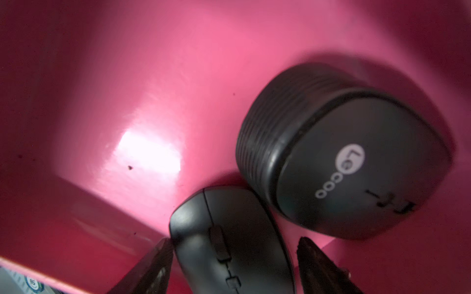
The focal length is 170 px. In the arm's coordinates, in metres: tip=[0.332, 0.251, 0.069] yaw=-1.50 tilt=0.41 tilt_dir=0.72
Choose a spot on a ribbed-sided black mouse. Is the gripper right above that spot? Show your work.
Ribbed-sided black mouse: at (344, 165)
Going straight down, the gripper lands at: (234, 245)
Gap right in the image ~ 0.045 m
Gap up in the image ~ 0.051 m
Image right, in the arm's axes = (cos(yaw), sin(yaw)) = (cos(-1.50), sin(-1.50)) = (0.071, -0.997)
Image up, in the arm's axes = (-sin(yaw), cos(yaw)) = (0.997, 0.071)
Move = gap right * image right + gap up * image up = 0.045 * (0.071, -0.997) + 0.051 * (0.997, 0.071) = (0.054, -0.041) m
New position = tip + move = (0.332, 0.251) + (0.054, -0.041) = (0.386, 0.210) m
Distance to move = sqrt(0.054**2 + (-0.041)**2) = 0.068 m
Lined up (within 0.02 m)? 0.068 >= 0.02, so no
